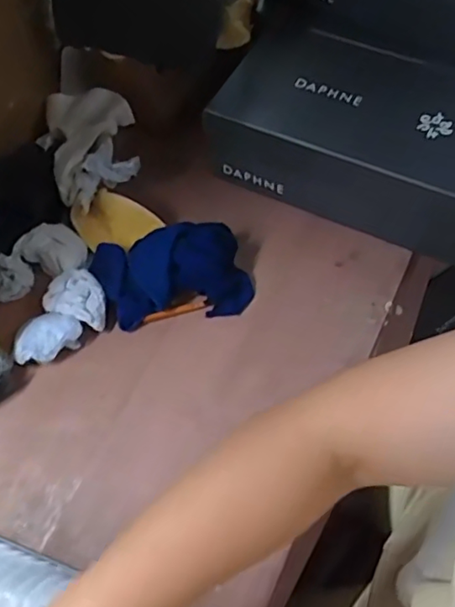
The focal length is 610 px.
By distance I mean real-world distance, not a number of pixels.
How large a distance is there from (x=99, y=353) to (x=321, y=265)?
23.9 cm

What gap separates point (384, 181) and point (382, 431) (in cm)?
32.3

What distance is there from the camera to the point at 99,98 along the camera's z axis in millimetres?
644

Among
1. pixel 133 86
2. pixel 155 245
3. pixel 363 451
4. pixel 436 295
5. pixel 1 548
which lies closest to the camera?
pixel 363 451

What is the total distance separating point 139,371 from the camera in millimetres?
557

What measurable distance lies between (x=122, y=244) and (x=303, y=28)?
1.045ft

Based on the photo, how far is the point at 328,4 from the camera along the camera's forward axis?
26.58 inches

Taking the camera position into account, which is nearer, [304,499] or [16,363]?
[304,499]

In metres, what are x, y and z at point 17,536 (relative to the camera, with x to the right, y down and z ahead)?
(-0.171, 0.190, 0.497)

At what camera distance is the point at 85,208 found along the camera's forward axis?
0.627 meters

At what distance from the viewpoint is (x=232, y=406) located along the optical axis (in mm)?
545

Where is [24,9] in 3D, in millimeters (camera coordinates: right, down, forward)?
(-191, -277, 592)

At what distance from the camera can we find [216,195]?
0.673 meters

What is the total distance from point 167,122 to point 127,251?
0.160m

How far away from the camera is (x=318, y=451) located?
32.9cm

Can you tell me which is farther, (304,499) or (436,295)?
(436,295)

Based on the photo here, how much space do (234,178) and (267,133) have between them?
8.7cm

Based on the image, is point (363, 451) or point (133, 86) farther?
point (133, 86)

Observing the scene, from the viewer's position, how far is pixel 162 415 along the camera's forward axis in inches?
21.34

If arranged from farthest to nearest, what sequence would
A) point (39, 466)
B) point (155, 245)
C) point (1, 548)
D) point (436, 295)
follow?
point (436, 295) > point (155, 245) > point (39, 466) > point (1, 548)

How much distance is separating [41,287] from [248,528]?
0.386 metres

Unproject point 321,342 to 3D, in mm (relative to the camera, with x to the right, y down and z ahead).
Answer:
(90, 38, 577)

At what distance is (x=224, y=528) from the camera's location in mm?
331
